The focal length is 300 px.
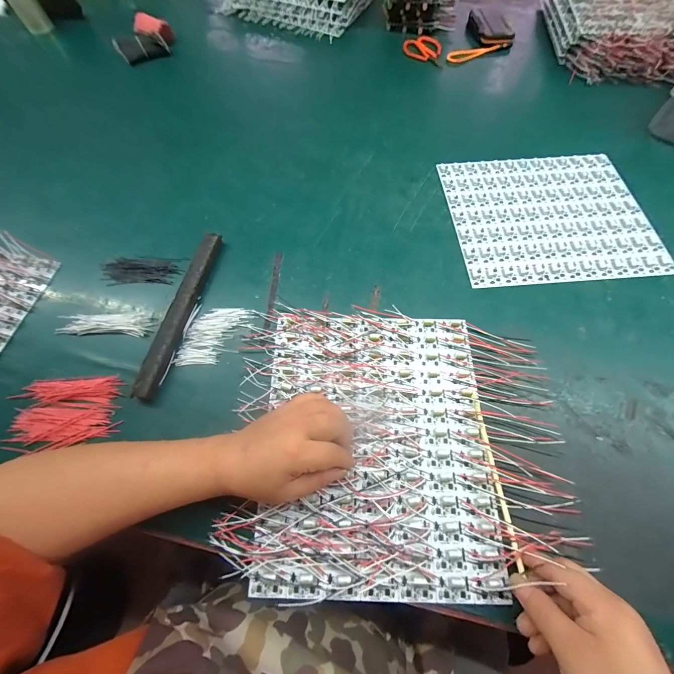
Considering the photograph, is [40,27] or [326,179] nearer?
[326,179]

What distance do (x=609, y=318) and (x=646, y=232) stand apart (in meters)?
0.178

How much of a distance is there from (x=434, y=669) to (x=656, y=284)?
1.874ft

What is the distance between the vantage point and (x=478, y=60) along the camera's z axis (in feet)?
2.173

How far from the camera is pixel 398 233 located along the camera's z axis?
0.448 m

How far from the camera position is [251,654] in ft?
0.844

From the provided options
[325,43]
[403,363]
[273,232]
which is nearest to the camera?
[403,363]

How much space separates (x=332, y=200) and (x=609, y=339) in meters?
0.426

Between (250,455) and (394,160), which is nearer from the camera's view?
(250,455)

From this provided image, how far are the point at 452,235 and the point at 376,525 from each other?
391mm

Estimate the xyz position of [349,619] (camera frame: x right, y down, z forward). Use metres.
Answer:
(0.014, 0.314, 0.334)

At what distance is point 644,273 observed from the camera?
0.421m

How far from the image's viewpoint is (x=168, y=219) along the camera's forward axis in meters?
0.449

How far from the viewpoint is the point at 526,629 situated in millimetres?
252

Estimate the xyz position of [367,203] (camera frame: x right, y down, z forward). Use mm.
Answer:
(49, -211, 474)

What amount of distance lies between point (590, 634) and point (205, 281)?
50.2 centimetres

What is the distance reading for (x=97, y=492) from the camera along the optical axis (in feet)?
0.813

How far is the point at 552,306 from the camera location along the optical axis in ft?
1.295

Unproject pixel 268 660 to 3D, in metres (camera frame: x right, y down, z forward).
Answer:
(-0.058, 0.277, 0.257)

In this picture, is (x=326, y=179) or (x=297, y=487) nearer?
(x=297, y=487)

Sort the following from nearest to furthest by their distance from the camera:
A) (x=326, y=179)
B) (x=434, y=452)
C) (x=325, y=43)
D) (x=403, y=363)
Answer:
(x=434, y=452)
(x=403, y=363)
(x=326, y=179)
(x=325, y=43)

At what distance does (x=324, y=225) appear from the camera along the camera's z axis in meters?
0.458

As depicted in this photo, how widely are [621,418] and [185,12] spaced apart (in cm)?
168.0
